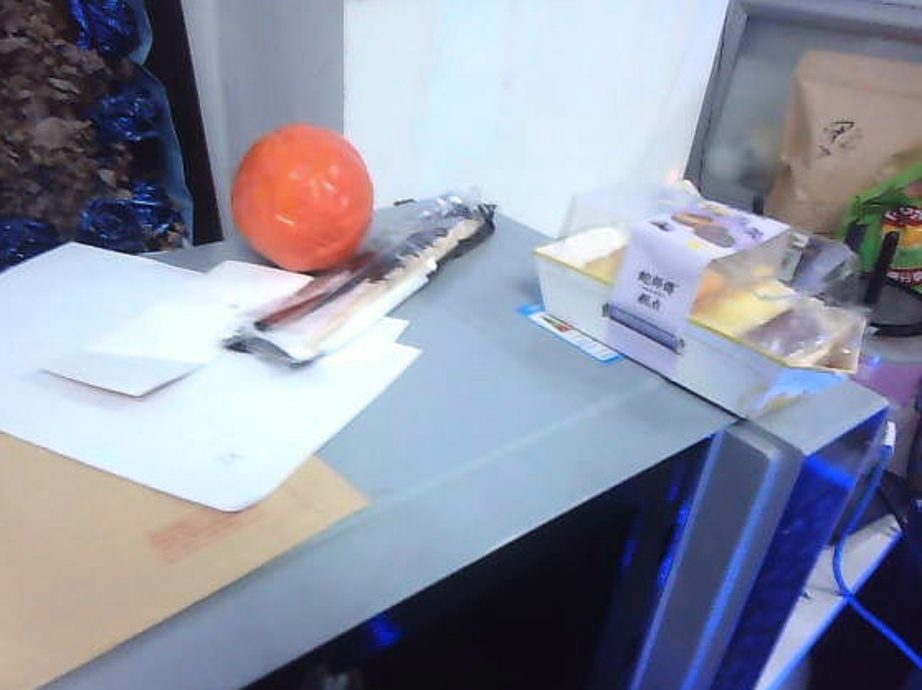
Q1. A curtain drawn across the picture starting from the left side would cover which first, the brown envelope at (20, 562) or the orange ball at (303, 198)?
A) the brown envelope B) the orange ball
A1. A)

Q2. A robot ignoring depth compares the image sizes of the orange ball at (303, 198) and the brown envelope at (20, 562). Would it overestimate or underestimate the true size of the brown envelope at (20, 562) relative to the orange ball at (303, 198)?
A) underestimate B) overestimate
A2. B)

Q3. If the orange ball at (303, 198) were exchanged with the brown envelope at (20, 562), would the orange ball at (303, 198) have to travel rightward in the camera's view?
A) yes B) no
A3. B)

Q4. Would the orange ball at (303, 198) need a longer hook than the brown envelope at (20, 562) to pull it in to the camera?
A) yes B) no
A4. A)

